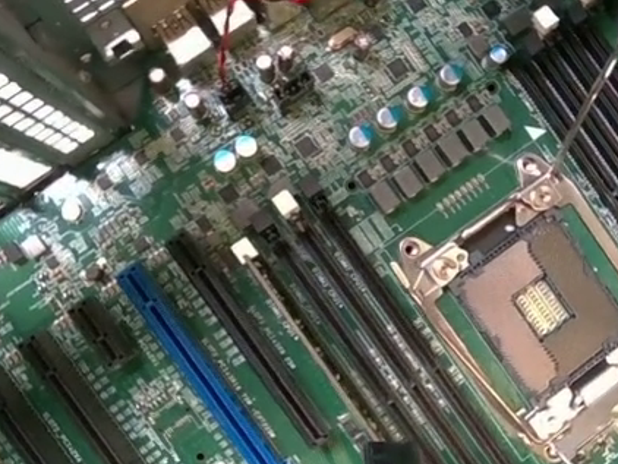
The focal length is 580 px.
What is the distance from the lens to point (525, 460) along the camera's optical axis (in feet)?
0.692

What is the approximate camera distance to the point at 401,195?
216 mm

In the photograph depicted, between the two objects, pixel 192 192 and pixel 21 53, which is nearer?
pixel 21 53

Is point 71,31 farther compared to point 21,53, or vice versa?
point 71,31

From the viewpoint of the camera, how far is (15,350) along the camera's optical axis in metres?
0.213

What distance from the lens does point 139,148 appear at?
0.717 ft

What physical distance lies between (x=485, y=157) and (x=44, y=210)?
0.543 ft

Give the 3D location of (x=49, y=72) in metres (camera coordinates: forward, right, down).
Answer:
(0.161, -0.070, -0.043)

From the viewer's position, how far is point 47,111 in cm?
17.1

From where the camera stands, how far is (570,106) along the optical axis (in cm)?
21.7

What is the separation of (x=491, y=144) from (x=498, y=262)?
46 mm

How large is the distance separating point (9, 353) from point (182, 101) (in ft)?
0.363

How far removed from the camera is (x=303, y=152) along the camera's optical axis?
0.217 m

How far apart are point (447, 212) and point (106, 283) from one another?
12.9cm

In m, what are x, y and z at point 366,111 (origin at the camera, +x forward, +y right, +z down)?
(0.219, 0.022, -0.046)

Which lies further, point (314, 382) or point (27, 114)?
point (314, 382)

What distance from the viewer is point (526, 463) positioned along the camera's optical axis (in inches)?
8.30
